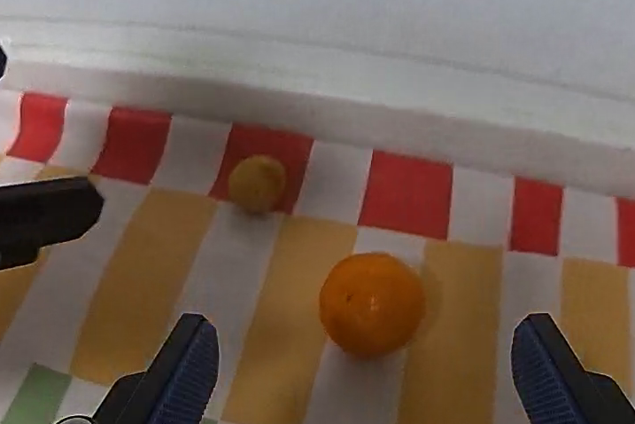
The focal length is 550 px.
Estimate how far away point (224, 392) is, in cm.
19.5
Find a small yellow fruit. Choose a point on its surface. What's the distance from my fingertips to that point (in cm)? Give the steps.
Where the fingertips would meet: at (370, 325), depth ≈ 12.9 cm
Small yellow fruit: at (256, 184), depth ≈ 25.2 cm
Ahead = object depth − fingertip depth = 25.2 − 12.9 = 12.3 cm
Right of the fingertips ≈ -5.2 cm
Down from the fingertips ≈ -3.2 cm
Total distance = √(ahead² + right² + down²) = √(12.3² + (-5.2)² + (-3.2)²) = 13.7 cm
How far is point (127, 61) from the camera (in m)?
0.27
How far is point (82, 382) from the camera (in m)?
0.19
